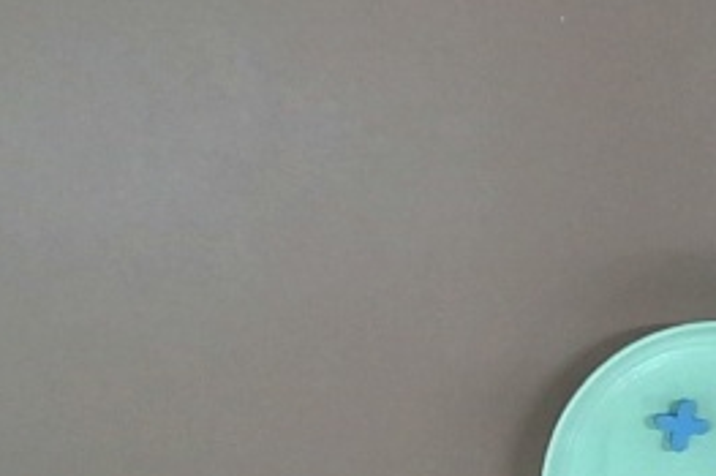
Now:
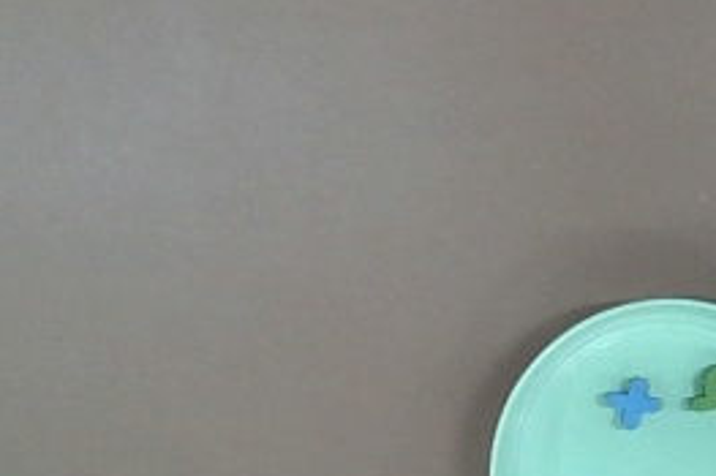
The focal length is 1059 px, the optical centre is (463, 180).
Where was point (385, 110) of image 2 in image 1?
[433, 135]
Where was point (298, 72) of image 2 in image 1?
[346, 98]
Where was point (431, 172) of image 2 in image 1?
[479, 197]
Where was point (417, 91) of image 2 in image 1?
[465, 116]
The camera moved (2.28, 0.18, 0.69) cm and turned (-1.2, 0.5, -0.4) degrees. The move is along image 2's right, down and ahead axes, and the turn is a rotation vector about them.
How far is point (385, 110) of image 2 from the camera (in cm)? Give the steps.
Match in image 1: (433, 135)
Lens distortion: small
Without the rotation = (433, 135) rotated by (1.2, -0.5, 0.4) degrees = (424, 113)
Parallax in x = 424 - 385 = 39 px
Pixels from centre = 424 - 463 = -39 px
Depth = (focal length · move right - pixels from centre · move ahead) / parallax = (1059 · 2.28 - (-39) · 0.69) / 39 = (2414.52 - (-26.91)) / 39 = 2441.43 / 39 = 62.6 cm
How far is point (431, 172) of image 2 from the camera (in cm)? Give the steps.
Match in image 1: (479, 197)
Lens distortion: small
Without the rotation = (479, 197) rotated by (1.2, -0.5, 0.4) degrees = (470, 175)
Parallax in x = 470 - 431 = 39 px
Pixels from centre = 470 - 463 = 7 px
Depth = (focal length · move right - pixels from centre · move ahead) / parallax = (1059 · 2.28 - 7 · 0.69) / 39 = (2414.52 - 4.83) / 39 = 2409.69 / 39 = 61.8 cm
